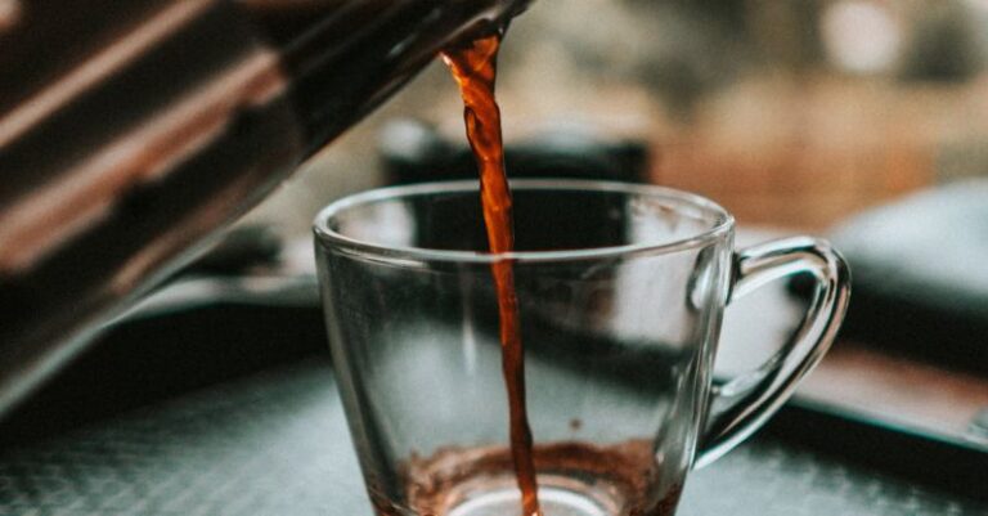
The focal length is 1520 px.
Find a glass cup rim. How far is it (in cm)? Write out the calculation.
Location: (521, 256)
Opposite edges: (313, 225), (733, 218)
Span in pixels = sqrt((733 - 313)^2 + (225 - 218)^2) = 420 px
Actual span: about 7.7 cm
Distance = focal length * actual span / span in pixels = 1520 * 7.7 / 420 = 27.9 cm
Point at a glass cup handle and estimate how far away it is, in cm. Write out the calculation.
Location: (795, 355)
Opposite edges: (708, 463), (821, 242)
Span in pixels = sqrt((821 - 708)^2 + (463 - 242)^2) = 248 px
Actual span: about 4.9 cm
Distance = focal length * actual span / span in pixels = 1520 * 4.9 / 248 = 30.0 cm
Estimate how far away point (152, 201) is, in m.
0.199
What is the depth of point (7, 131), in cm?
19.3
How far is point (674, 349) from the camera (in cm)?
27.9
